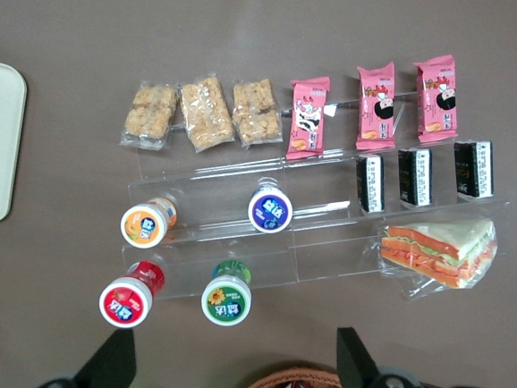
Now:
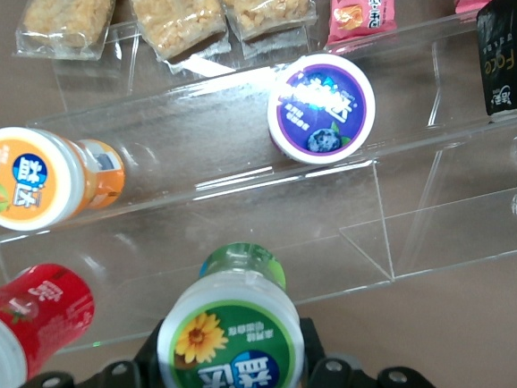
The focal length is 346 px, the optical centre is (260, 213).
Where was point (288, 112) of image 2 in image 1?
[256, 212]
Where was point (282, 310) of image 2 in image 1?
[244, 290]
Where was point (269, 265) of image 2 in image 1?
[243, 272]
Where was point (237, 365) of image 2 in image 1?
[227, 306]
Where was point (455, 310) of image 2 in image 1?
[351, 300]
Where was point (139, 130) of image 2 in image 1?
[178, 181]
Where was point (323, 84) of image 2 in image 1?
[271, 202]
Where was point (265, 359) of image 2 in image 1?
[236, 305]
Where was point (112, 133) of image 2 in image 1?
[162, 181]
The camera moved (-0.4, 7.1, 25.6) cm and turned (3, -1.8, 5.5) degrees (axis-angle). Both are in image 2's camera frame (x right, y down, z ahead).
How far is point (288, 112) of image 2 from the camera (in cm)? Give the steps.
Same point in image 1: (256, 212)
Lens distortion: small
Corrected for the turn = (256, 212) rotated by (-3, 1.8, -5.5) degrees = (268, 230)
Disparity in y = 230 - 112 = 118 px
Pixels from centre = 230 - 213 = 17 px
Depth = (focal length * move down - pixels from centre * move ahead) / disparity = (346 * 7.1 - 17 * 25.6) / 118 = (2456.6 - 435.2) / 118 = 2021.4 / 118 = 17.1 cm
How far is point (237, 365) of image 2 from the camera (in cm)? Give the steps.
Same point in image 1: (227, 306)
Lens distortion: small
Corrected for the turn = (227, 306) rotated by (-3, 1.8, -5.5) degrees = (248, 328)
Disparity in y = 328 - 365 = -37 px
Pixels from centre = 328 - 213 = 115 px
Depth = (focal length * move down - pixels from centre * move ahead) / disparity = (346 * 7.1 - 115 * 25.6) / (-37) = (2456.6 - 2944) / (-37) = -487.4 / (-37) = 13.2 cm
